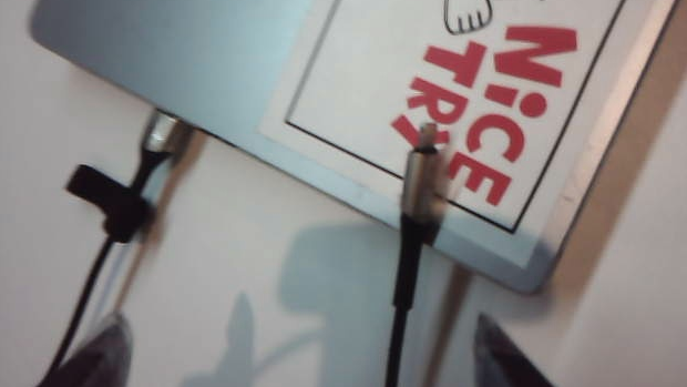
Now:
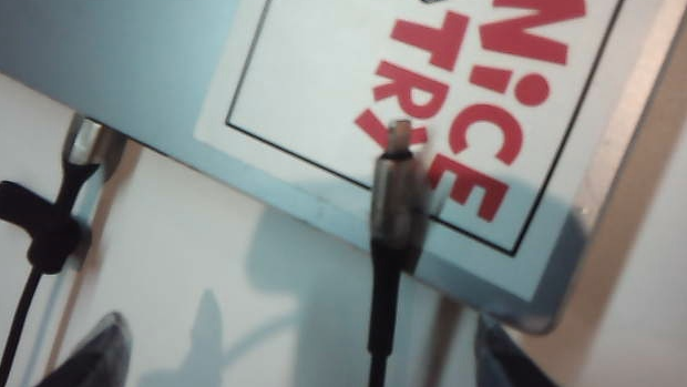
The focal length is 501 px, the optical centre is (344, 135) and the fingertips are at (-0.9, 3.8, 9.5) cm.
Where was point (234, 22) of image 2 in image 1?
[296, 43]
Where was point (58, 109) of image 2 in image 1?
[138, 105]
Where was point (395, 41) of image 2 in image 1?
[426, 62]
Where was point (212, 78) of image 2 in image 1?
[276, 85]
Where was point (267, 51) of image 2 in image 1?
[323, 66]
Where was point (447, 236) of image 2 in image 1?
[461, 217]
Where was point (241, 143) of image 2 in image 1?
[297, 138]
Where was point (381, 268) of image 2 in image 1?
[408, 238]
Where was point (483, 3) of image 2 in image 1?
[498, 37]
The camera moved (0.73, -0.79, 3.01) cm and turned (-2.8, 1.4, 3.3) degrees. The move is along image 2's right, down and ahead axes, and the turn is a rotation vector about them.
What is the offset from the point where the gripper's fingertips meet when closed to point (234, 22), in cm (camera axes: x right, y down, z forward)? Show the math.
In image 1: (296, 43)
Lens distortion: small
With the camera's turn undone = (296, 43) rotated by (2.8, -1.4, -3.3) degrees = (277, 20)
Parallax in x = 277 - 234 = 43 px
Pixels from centre = 277 - 344 = -67 px
Depth = (focal length × move right - pixels from centre × move ahead) / parallax = (501 × 0.73 - (-67) × 3.01) / 43 = (365.73 - (-201.67)) / 43 = 567.4 / 43 = 13.2 cm
Right of the camera = (x - centre x) × depth / focal length = (234 - 344) × 13.2 / 501 = -2.9 cm
Down from the camera = (y - centre y) × depth / focal length = (22 - 135) × 13.2 / 501 = -3.0 cm
From the fingertips = (right, down, depth) - fingertips = (-2.9, -3.0, 13.2) - (-0.9, 3.8, 9.5) = (-2.0, -6.8, 3.7) cm
If I closed now, would that point be between the fingertips? no
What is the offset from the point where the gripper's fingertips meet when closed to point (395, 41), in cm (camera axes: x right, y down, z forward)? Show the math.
In image 1: (426, 62)
Lens distortion: small
With the camera's turn undone = (426, 62) rotated by (2.8, -1.4, -3.3) degrees = (409, 33)
Parallax in x = 409 - 395 = 14 px
Pixels from centre = 409 - 344 = 65 px
Depth = (focal length × move right - pixels from centre × move ahead) / parallax = (501 × 0.73 - 65 × 3.01) / 14 = (365.73 - 195.65) / 14 = 170.08 / 14 = 12.1 cm
Right of the camera = (x - centre x) × depth / focal length = (395 - 344) × 12.1 / 501 = 1.2 cm
Down from the camera = (y - centre y) × depth / focal length = (41 - 135) × 12.1 / 501 = -2.3 cm
From the fingertips = (right, down, depth) - fingertips = (1.2, -2.3, 12.1) - (-0.9, 3.8, 9.5) = (2.1, -6.1, 2.6) cm
If I closed now, would that point be between the fingertips? no
